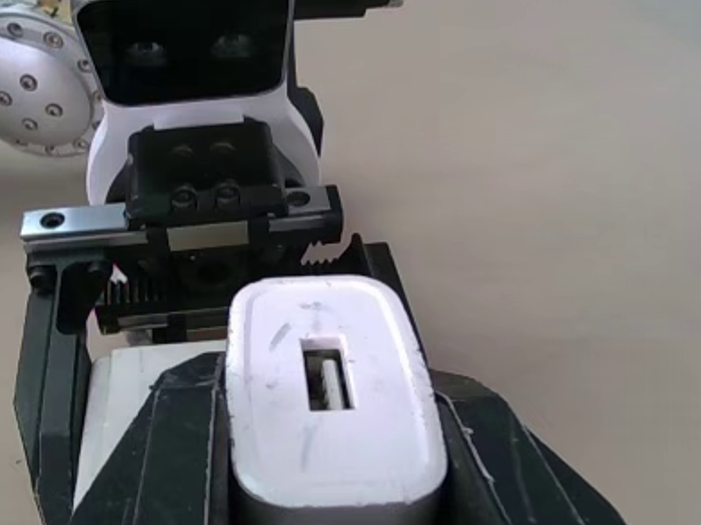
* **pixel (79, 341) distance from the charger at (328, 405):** 3 inches
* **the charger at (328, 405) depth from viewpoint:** 3 inches
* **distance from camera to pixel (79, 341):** 5 inches
